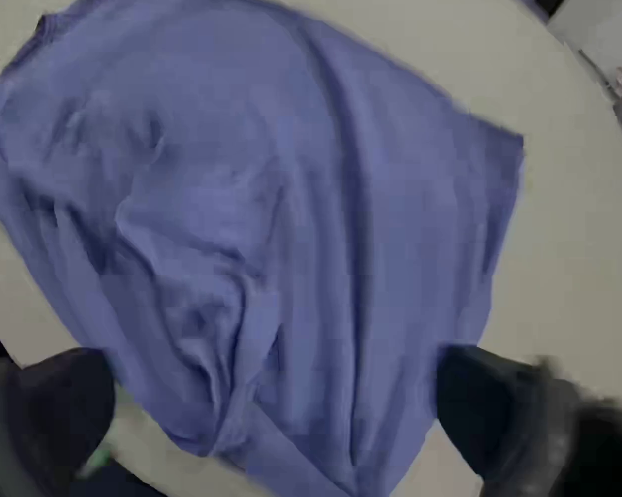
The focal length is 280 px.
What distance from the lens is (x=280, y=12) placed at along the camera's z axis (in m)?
0.21

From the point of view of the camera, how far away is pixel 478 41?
0.34 metres

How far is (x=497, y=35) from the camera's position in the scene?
1.298 ft

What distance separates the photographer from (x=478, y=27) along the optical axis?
37.2 cm
